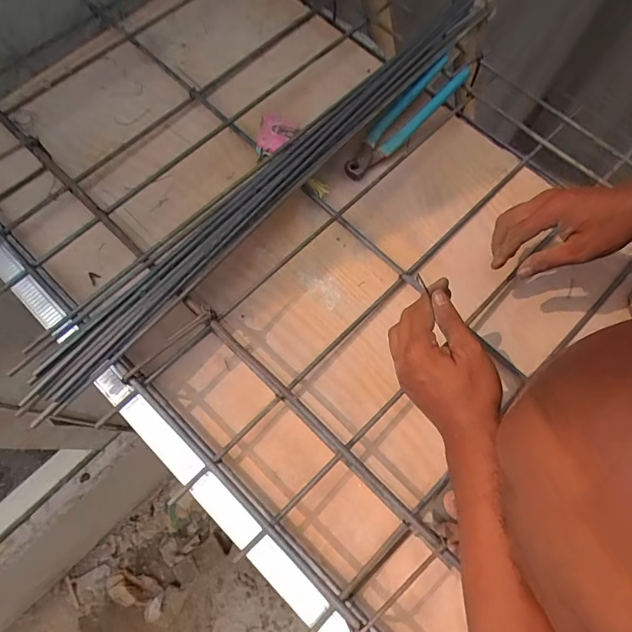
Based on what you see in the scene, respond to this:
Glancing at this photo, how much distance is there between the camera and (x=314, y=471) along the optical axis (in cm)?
49.0

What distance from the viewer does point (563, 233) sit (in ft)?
1.426

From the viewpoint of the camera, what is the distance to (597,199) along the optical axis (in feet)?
1.399

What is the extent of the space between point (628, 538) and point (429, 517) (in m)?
0.378

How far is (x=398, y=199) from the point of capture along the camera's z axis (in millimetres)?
582

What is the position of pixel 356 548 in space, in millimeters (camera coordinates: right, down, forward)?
(42, 246, 462)

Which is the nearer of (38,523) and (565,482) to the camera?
(565,482)

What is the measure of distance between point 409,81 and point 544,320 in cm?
34.7

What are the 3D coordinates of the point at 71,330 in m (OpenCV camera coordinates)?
(-0.264, 0.015, 0.473)

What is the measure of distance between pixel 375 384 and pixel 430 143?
0.325m

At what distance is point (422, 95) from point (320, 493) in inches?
20.30

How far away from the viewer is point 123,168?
0.621 meters

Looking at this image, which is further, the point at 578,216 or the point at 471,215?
the point at 471,215

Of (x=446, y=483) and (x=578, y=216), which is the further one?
(x=446, y=483)

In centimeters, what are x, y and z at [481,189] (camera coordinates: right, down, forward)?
(21.7, -16.6, 57.6)

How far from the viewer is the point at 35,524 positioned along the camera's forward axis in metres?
2.295

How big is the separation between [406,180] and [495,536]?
1.412 ft

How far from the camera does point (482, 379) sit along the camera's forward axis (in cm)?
35.8

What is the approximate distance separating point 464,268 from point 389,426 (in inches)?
8.69

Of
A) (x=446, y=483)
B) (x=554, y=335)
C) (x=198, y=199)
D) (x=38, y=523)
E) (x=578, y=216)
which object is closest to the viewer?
(x=578, y=216)

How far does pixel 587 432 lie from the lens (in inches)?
5.50

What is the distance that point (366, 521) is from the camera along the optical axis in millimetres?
473

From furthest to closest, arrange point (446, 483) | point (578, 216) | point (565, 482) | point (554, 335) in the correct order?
point (554, 335), point (446, 483), point (578, 216), point (565, 482)
